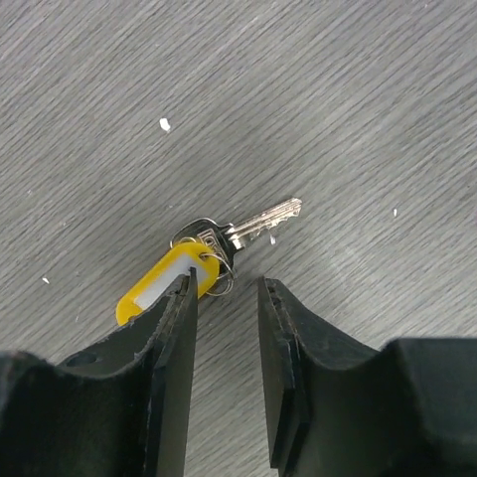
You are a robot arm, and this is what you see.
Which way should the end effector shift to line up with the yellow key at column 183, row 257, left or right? left
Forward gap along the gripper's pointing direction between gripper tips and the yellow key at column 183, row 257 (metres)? approx. 0.008 m
